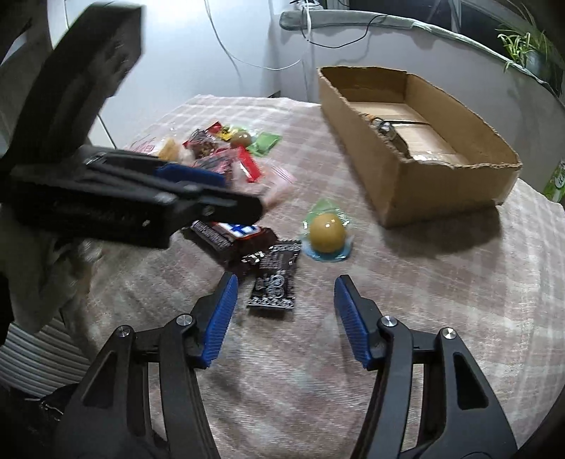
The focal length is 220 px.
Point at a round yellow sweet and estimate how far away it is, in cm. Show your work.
Position in the image: (326, 228)
Edge pixels: (309, 233), (345, 233)
Apparent size = 345 - 309 = 36 px
Physical size ≈ 2.4 cm
Distance from the camera = focal length × physical size / apparent size = 220 × 2.4 / 36 = 14.7 cm
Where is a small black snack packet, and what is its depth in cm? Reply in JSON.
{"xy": [273, 289], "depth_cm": 12.4}
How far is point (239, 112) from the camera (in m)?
0.31
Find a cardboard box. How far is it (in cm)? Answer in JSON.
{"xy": [458, 166], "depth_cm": 10.0}
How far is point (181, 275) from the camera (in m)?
0.14
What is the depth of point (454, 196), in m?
0.12
